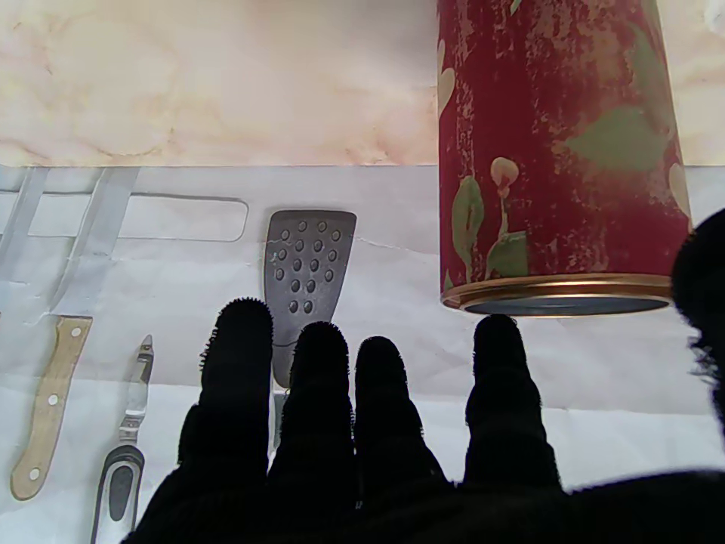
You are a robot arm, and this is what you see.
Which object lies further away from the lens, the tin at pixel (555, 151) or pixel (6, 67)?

pixel (6, 67)

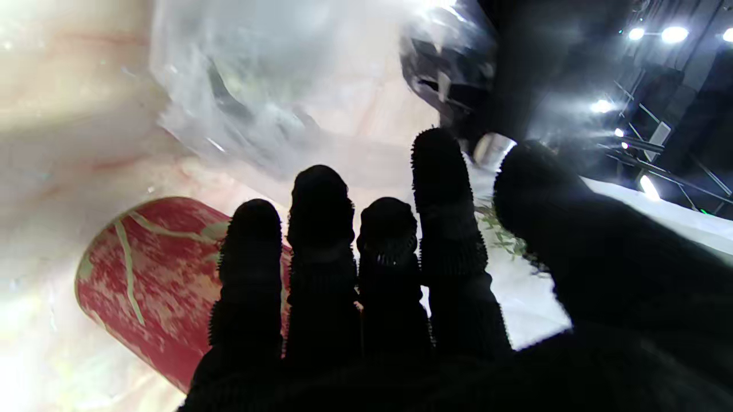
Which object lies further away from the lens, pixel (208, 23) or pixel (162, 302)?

pixel (208, 23)

